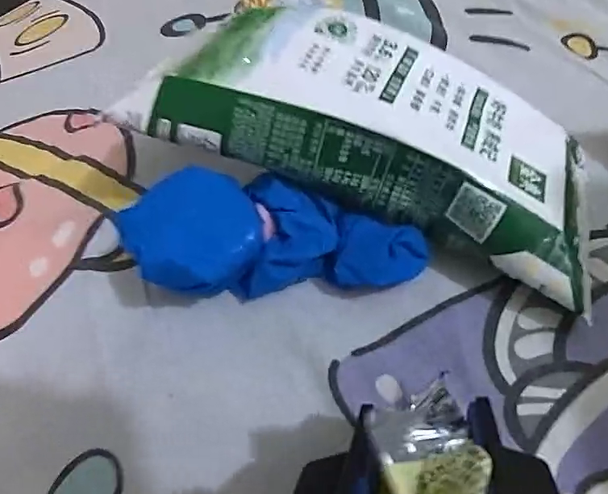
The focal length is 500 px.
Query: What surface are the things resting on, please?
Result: A cartoon-print cloth
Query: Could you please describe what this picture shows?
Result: A crumpled blue item lies beside a white and green packet on a cartoon-print cloth, while a dark gripper at the bottom edge holds a small shiny, yellowish item.
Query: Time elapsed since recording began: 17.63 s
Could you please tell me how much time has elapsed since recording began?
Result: The time elapsed since recording began is 17.63 s.
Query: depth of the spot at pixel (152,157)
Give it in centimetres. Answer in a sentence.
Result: The camera's distance to the spot at pixel (152,157) comes out to 21cm.
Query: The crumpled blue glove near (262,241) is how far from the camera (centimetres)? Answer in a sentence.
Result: In this image, the depth of the crumpled blue glove near (262,241) is roughly 15cm.
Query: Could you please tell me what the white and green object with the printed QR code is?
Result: It is a sealed soft package with printed text on it.
